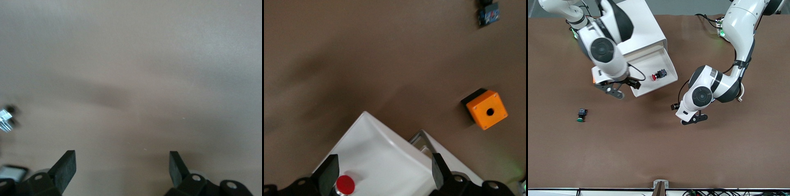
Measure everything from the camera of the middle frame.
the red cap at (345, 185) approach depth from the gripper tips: 5.2 inches
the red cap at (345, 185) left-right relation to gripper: Left
